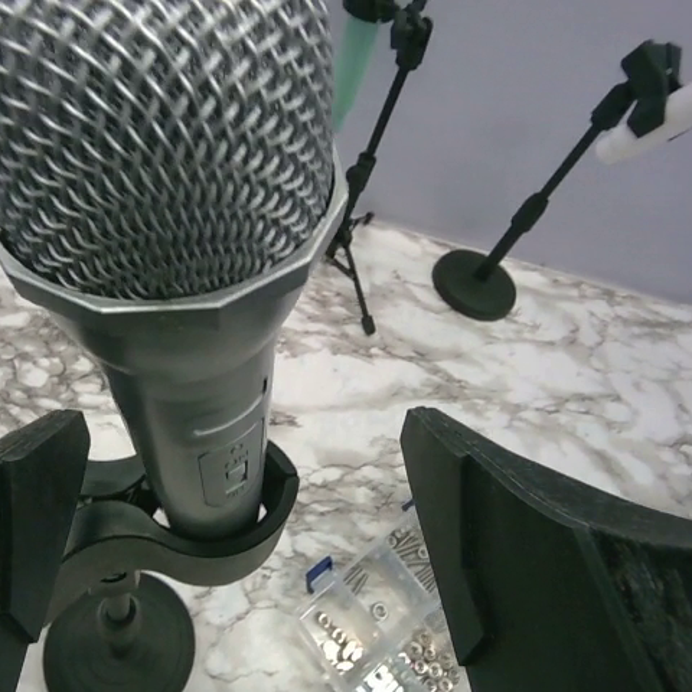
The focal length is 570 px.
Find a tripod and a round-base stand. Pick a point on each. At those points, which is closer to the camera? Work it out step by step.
Tripod: pixel (411, 29), depth ≈ 45.8 cm
Round-base stand: pixel (485, 302), depth ≈ 69.7 cm
Depths: 45.8 < 69.7
Closer: tripod
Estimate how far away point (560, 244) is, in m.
0.756
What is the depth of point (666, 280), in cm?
77.6
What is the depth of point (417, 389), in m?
0.616
